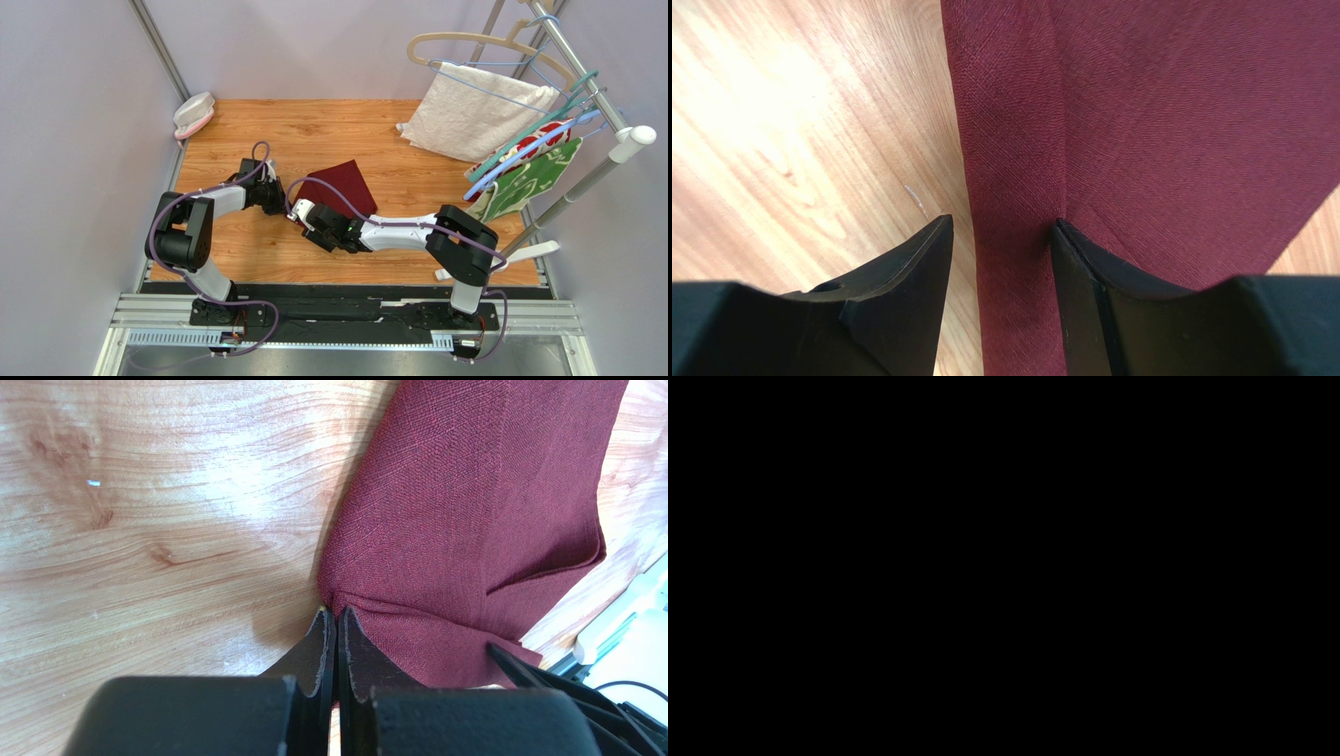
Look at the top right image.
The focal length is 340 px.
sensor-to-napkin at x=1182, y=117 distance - 7 in
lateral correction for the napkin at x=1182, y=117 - Right
